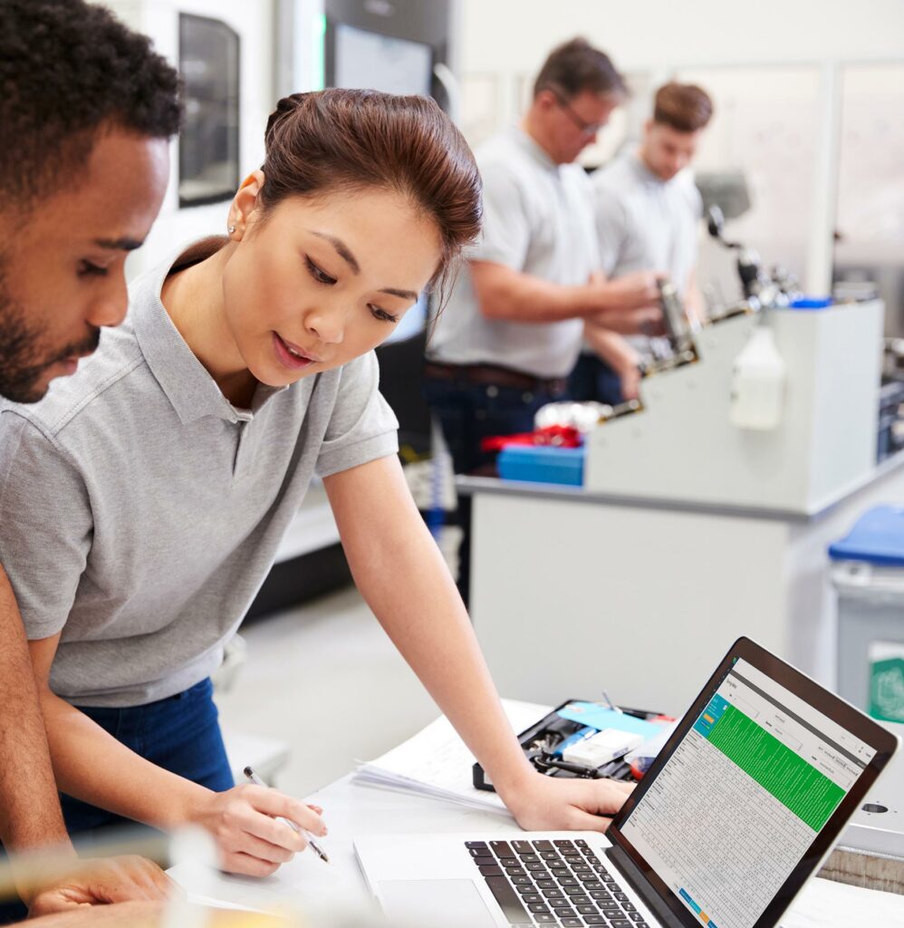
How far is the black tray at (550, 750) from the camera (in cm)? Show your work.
Edges: (473, 783), (670, 719)
Actual size: about 23.1 cm
Size in pixels = sqrt((670 - 473)^2 + (783 - 719)^2) = 207 px
Focal length: about 1220 px
Distance = focal length * actual size / size in pixels = 1220 * 23.1 / 207 = 136.1 cm
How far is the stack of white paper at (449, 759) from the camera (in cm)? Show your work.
Edges: (351, 777), (505, 812)
Actual size: about 17.4 cm
Size in pixels = sqrt((505 - 351)^2 + (812 - 777)^2) = 158 px
Distance = focal length * actual size / size in pixels = 1220 * 17.4 / 158 = 134.4 cm
